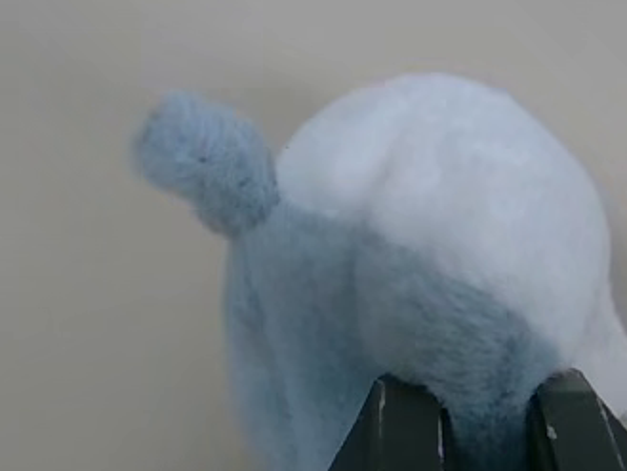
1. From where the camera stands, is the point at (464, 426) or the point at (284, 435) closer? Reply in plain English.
In this photo, of the point at (464, 426) and the point at (284, 435), the one closer to the camera is the point at (464, 426).
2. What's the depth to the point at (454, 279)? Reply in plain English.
Measured from the camera, the point at (454, 279) is 7.9cm away.
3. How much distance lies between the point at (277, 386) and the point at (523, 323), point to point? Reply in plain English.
From the point at (277, 386) to the point at (523, 323) it is 3.3cm.
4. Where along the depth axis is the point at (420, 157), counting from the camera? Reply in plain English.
The point at (420, 157) is at a depth of 9.2cm.
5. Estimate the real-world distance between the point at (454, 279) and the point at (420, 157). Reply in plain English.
The Euclidean distance from the point at (454, 279) to the point at (420, 157) measures 1.9cm.
